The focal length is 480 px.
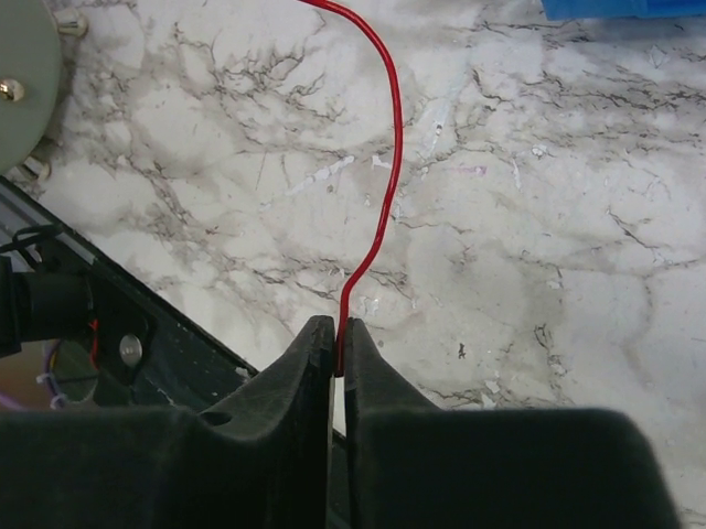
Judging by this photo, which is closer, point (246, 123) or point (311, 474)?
point (311, 474)

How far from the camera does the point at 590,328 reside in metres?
0.248

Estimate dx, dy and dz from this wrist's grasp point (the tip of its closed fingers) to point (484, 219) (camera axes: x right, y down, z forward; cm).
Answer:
(8.0, -4.6, 12.8)

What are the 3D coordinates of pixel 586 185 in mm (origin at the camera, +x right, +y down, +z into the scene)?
(123, -42, 250)

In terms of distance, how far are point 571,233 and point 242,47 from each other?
281 mm

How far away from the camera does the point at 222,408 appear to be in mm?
79

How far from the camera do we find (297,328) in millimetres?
343

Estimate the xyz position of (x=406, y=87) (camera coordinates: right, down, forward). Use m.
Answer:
(0.034, -0.112, 0.303)

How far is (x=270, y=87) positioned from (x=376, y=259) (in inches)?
6.18

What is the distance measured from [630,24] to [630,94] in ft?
0.117

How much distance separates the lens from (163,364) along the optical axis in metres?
0.413

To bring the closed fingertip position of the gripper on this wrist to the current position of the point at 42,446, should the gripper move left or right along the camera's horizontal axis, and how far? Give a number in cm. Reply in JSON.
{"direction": "left", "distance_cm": 1.7}

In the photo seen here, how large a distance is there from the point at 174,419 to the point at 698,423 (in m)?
0.268

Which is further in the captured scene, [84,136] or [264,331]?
[84,136]

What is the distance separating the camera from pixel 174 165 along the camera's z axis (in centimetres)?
41.0

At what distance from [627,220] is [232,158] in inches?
10.94

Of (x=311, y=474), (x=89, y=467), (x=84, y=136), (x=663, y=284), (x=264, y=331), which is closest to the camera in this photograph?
(x=89, y=467)

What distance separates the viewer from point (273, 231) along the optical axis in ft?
1.167

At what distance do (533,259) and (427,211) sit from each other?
0.069m

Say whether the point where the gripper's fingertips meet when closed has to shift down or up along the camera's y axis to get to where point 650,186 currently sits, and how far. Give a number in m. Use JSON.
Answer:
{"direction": "up", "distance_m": 0.059}

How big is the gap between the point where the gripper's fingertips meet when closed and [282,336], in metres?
0.209

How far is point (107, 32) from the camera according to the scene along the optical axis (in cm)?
46.1

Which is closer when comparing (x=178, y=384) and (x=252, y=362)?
(x=252, y=362)

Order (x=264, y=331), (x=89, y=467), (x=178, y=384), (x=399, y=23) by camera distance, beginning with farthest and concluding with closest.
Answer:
(x=178, y=384) → (x=264, y=331) → (x=399, y=23) → (x=89, y=467)

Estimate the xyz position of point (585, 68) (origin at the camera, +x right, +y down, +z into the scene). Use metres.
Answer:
(0.123, -0.104, 0.251)

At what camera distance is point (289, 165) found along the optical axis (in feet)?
1.143

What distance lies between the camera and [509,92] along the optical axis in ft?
0.888
